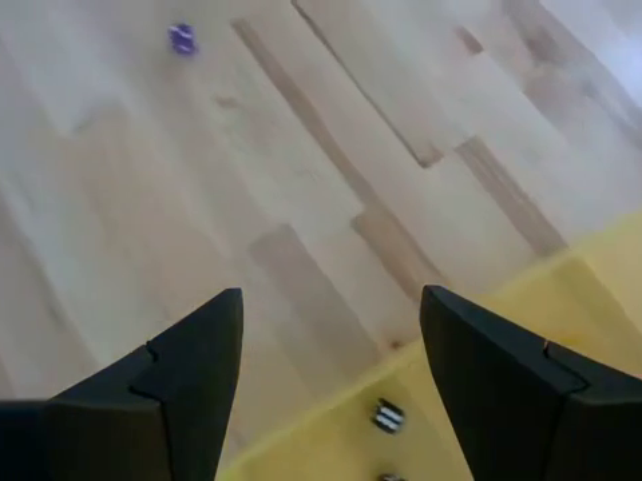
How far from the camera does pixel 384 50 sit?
0.953 ft

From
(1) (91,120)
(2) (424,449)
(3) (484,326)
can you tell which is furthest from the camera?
(1) (91,120)

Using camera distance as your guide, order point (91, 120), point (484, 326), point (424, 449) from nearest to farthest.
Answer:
point (484, 326), point (424, 449), point (91, 120)

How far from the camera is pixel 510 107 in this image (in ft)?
0.940

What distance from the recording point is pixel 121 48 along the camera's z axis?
280 millimetres

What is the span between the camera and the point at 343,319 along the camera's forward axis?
25.2 centimetres

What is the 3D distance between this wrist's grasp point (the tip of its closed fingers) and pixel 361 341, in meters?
0.147

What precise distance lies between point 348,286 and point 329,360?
4.3cm

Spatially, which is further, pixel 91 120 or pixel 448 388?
pixel 91 120

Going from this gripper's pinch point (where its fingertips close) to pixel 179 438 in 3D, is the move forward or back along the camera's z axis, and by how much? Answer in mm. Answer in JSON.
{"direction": "back", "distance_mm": 46}

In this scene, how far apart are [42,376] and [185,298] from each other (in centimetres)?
8.9

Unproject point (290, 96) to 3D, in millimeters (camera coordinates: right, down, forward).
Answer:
(-20, -92, 280)

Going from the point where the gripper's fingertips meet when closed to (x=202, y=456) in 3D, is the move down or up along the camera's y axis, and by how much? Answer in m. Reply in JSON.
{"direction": "down", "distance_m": 0.020}

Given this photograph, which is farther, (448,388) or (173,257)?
(173,257)

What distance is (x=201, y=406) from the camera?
0.238 feet

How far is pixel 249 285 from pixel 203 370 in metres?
0.183

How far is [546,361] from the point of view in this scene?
2.85 inches

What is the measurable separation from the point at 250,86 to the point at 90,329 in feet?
0.582

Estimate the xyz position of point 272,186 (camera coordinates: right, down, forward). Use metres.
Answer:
(-0.030, -0.033, 0.266)

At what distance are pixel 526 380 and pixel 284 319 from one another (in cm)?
18.8

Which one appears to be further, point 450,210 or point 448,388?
point 450,210

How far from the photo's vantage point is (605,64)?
0.297 m

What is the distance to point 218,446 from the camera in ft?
0.281

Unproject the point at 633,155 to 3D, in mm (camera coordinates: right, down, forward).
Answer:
(199, -54, 284)

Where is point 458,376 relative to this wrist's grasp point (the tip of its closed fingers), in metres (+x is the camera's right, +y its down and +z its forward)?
(0.024, 0.011, -0.015)

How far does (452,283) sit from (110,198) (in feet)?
0.693

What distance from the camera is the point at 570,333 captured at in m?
0.257
